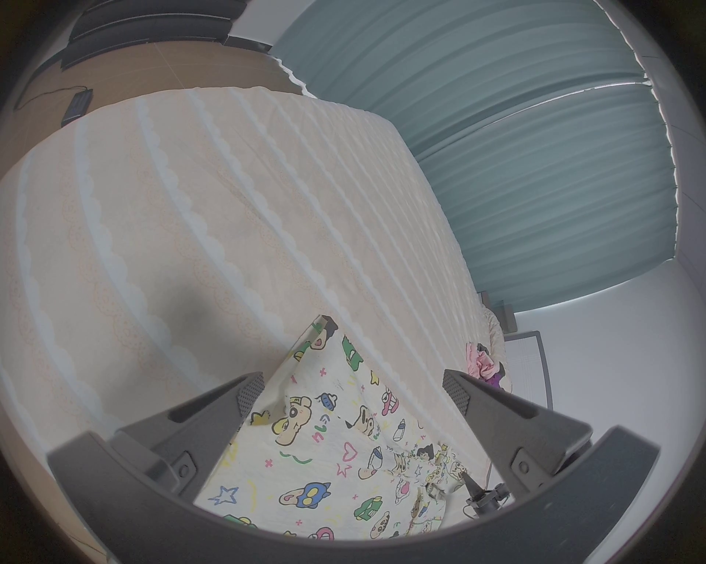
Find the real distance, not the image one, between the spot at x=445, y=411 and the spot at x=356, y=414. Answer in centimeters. about 35 cm
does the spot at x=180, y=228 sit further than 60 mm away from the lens yes
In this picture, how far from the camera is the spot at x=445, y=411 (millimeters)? about 397 mm
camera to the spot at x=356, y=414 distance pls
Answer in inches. about 8 in
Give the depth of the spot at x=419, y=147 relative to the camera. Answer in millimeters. about 1139 mm
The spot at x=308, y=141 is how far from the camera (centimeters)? about 29 cm
